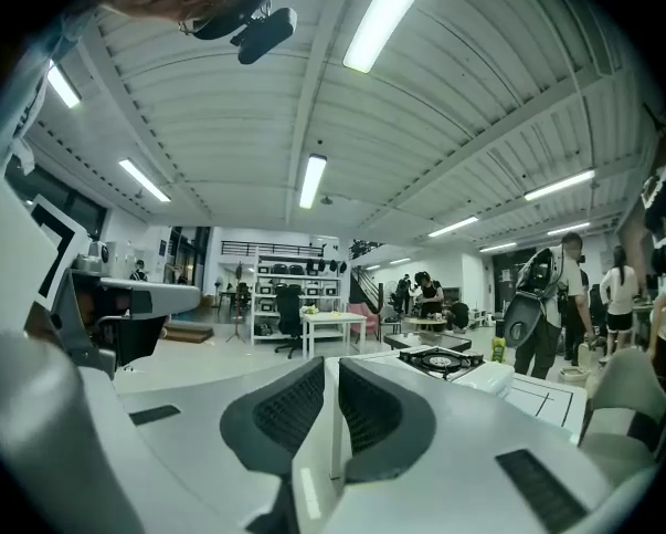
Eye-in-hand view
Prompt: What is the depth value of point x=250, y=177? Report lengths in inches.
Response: 96.6 in.

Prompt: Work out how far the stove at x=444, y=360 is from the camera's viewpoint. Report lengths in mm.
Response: 441 mm.

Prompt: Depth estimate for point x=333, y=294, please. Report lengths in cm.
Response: 387.0 cm.

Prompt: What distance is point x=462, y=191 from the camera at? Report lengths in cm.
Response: 250.2 cm.

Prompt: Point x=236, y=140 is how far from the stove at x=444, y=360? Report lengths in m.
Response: 2.809 m.

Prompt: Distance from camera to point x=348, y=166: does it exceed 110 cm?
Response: Yes.

